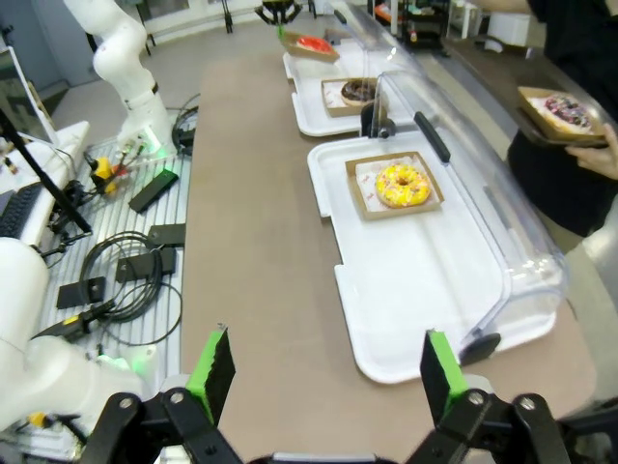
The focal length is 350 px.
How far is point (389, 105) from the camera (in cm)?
69.3
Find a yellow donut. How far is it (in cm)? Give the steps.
Position in the image: (402, 188)
Edges: (376, 186), (430, 186)
Size in pixels = 430 − 376 = 54 px
Real size ≈ 9.3 cm
Distance from the camera = focal length × real size / size in pixels = 350 × 9.3 / 54 = 60.3 cm
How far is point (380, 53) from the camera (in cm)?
58.5
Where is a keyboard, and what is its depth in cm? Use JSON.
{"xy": [15, 212], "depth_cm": 81.1}
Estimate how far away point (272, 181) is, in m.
0.660
